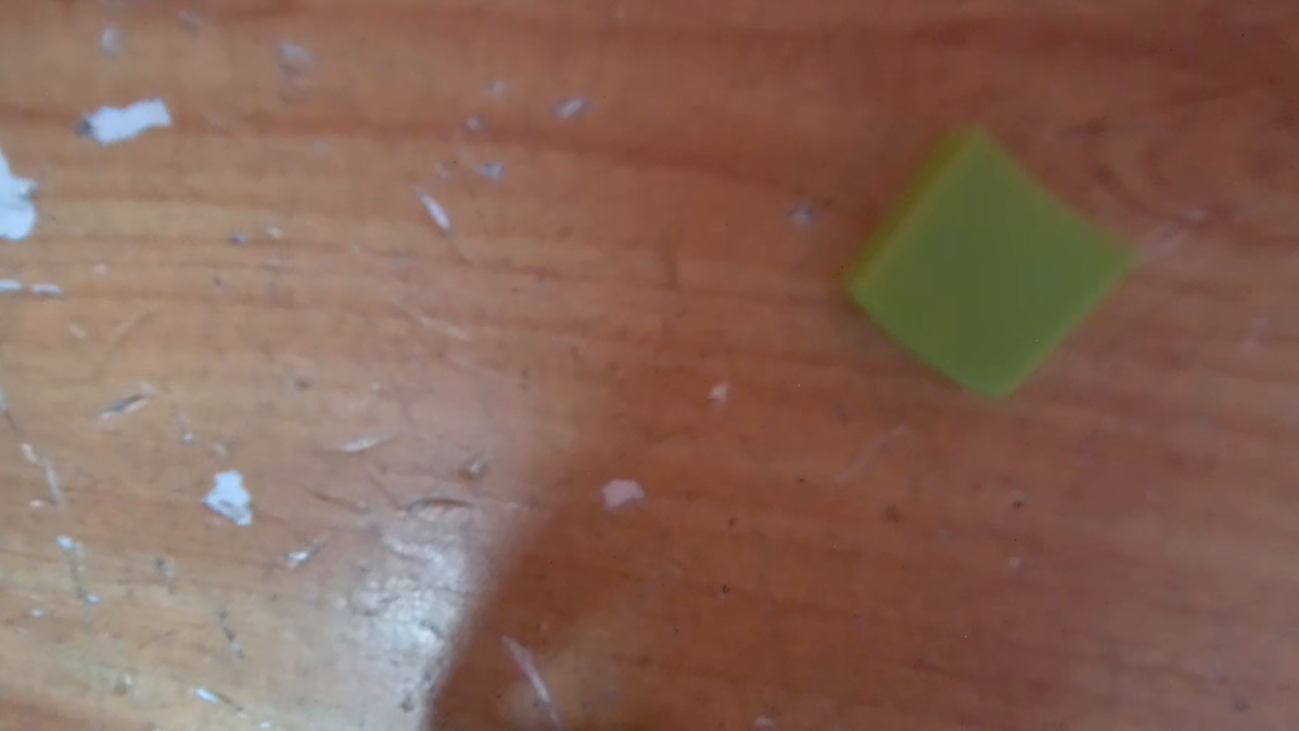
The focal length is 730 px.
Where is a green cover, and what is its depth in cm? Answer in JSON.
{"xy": [982, 271], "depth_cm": 6.6}
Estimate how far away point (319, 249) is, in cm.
8.4
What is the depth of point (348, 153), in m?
0.080
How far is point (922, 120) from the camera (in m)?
0.070
